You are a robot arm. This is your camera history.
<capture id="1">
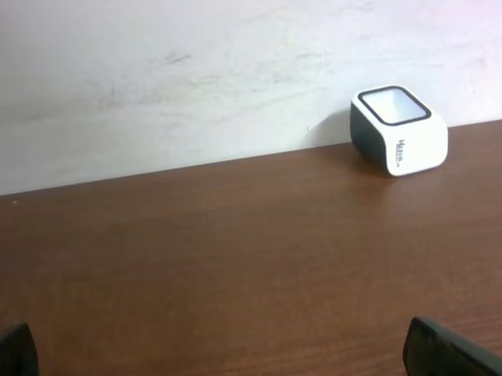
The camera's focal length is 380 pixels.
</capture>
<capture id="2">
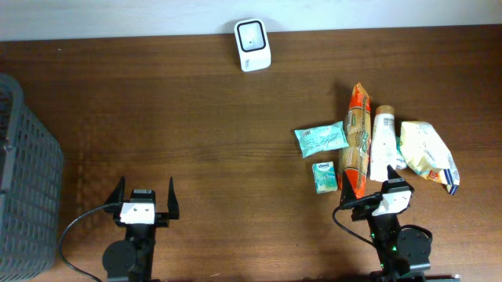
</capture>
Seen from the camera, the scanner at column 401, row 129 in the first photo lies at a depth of forty-eight centimetres.
